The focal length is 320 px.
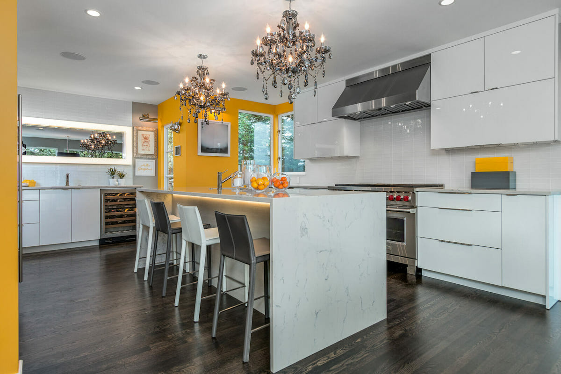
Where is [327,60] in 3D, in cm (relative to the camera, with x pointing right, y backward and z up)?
(60, -415, 162)

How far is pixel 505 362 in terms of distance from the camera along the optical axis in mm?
1843

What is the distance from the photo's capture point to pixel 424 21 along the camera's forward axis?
3160 millimetres

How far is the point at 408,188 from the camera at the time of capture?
3598mm

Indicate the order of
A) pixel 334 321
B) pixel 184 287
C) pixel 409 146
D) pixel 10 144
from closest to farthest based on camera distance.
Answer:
pixel 10 144
pixel 334 321
pixel 184 287
pixel 409 146

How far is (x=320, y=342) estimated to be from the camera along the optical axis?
2.00m

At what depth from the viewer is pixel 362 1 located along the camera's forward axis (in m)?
2.80

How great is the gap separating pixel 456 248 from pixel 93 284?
3.62 metres

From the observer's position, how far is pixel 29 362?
1861mm

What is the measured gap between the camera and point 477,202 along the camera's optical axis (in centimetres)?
306

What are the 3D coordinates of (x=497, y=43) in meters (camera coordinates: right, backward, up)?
(2.16, -3.22, 1.43)

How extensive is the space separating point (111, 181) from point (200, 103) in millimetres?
3033

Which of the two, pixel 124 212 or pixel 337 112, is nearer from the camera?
pixel 337 112

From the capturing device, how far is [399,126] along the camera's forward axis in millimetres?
4395

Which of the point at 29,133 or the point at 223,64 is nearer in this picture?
the point at 223,64

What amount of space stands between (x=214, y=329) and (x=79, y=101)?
18.0ft

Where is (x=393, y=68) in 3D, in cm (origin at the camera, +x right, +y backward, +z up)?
(145, -415, 151)

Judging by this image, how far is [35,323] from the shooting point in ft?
7.77

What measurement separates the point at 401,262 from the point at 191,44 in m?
3.44

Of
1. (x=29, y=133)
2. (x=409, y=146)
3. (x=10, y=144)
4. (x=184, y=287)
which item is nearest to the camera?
(x=10, y=144)

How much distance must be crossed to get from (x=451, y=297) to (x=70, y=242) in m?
5.26

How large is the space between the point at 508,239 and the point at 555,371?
1311 mm

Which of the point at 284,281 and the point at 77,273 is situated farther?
the point at 77,273
